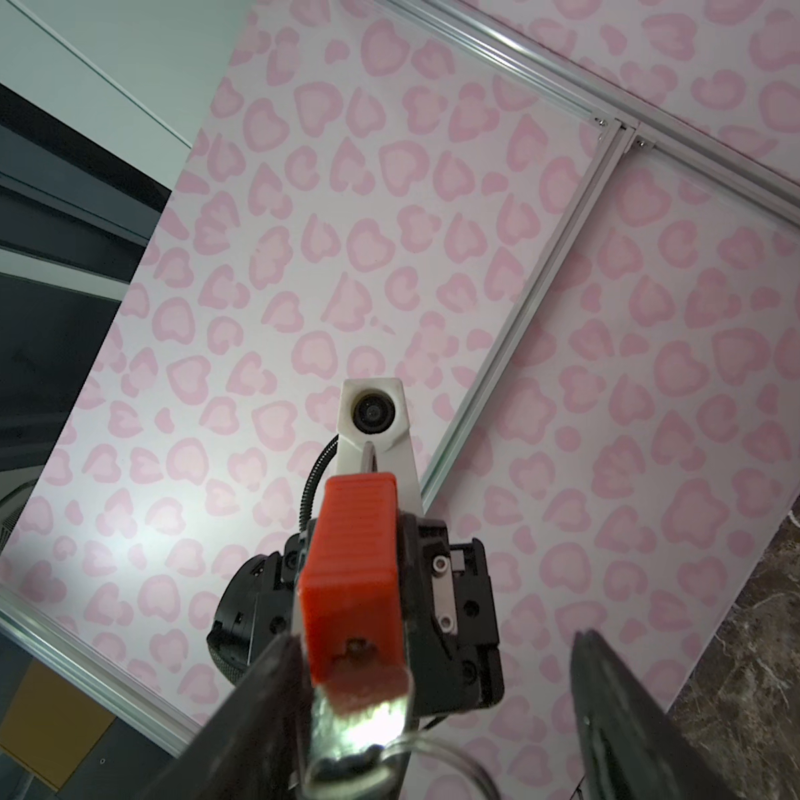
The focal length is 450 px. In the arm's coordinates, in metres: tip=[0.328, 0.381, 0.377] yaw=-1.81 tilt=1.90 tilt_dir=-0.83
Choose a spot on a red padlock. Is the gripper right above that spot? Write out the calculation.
Red padlock: pixel (355, 575)
Spot straight below the gripper: (429, 658)
Error right in the image ≈ 0.006 m (measured in the arm's xy plane; from this camera angle, the point appears left of the landing spot)
Error up in the image ≈ -0.005 m (measured in the arm's xy plane; from this camera angle, the point appears above the landing spot)
Image right, in the arm's axes = (cos(yaw), sin(yaw)) = (cos(-1.81), sin(-1.81)) = (-0.237, -0.972)
Image up, in the arm's axes = (-sin(yaw), cos(yaw)) = (0.972, -0.237)
Move = error right × image right + error up × image up = 0.006 × (-0.237, -0.972) + (-0.005) × (0.972, -0.237) = (-0.006, -0.005) m
Goal = tip + move = (0.328, 0.381) + (-0.006, -0.005) = (0.322, 0.376) m
Length of the move = √((-0.006)² + (-0.005)²) = 0.008 m
Lined up (within 0.02 m)? 0.008 < 0.02, so yes
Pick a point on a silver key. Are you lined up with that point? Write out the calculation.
Silver key: pixel (352, 734)
Spot straight below the gripper: (429, 658)
Error right in the image ≈ -0.020 m
Error up in the image ≈ 0.001 m
Image right, in the arm's axes = (cos(yaw), sin(yaw)) = (cos(-1.81), sin(-1.81)) = (-0.237, -0.972)
Image up, in the arm's axes = (-sin(yaw), cos(yaw)) = (0.972, -0.237)
Move = error right × image right + error up × image up = -0.020 × (-0.237, -0.972) + 0.001 × (0.972, -0.237) = (0.006, 0.019) m
Goal = tip + move = (0.328, 0.381) + (0.006, 0.019) = (0.334, 0.400) m
Length of the move = √(0.006² + 0.019²) = 0.01992 m
Lined up (within 0.02 m)? 0.01992 < 0.02, so yes
